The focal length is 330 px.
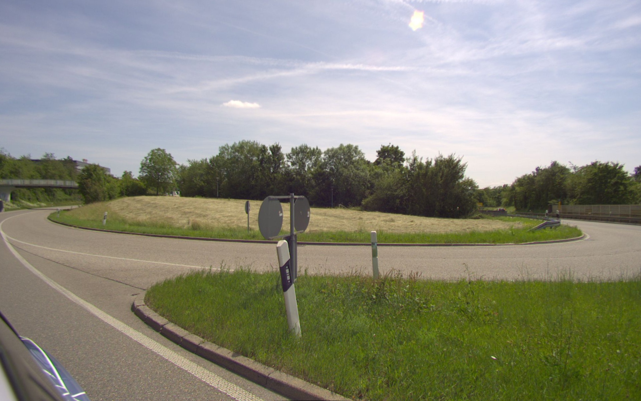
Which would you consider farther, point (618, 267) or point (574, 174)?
point (574, 174)

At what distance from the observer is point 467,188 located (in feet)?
132

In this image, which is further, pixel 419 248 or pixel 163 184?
pixel 163 184

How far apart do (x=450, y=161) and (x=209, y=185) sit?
181 feet

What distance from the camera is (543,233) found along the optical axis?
52.3 ft

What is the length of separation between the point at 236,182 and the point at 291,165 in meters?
13.0

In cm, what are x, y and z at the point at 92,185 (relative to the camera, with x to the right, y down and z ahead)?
(-4009, -233, 5995)

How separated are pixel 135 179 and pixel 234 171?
92.1ft

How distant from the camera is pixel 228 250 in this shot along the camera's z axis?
11.1 m

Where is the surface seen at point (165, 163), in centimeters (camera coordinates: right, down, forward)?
(-3250, -747, 7211)

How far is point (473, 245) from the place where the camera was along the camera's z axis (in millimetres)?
12923

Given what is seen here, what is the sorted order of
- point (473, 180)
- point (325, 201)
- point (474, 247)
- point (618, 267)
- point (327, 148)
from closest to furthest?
point (618, 267) < point (474, 247) < point (473, 180) < point (325, 201) < point (327, 148)

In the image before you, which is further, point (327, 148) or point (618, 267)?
point (327, 148)

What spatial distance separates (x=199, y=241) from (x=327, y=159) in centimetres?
4023

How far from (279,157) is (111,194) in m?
33.6

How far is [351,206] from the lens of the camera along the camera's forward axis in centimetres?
4956

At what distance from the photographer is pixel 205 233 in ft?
50.4

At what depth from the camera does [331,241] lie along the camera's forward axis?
13227 millimetres

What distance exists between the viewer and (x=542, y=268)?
8.43m

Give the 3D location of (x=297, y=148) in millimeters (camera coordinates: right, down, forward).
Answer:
(-3091, -8740, 58535)

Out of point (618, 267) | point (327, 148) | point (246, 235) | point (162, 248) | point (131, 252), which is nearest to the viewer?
point (618, 267)

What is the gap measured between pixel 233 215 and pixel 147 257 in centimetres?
1471

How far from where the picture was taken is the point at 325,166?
53.6 m
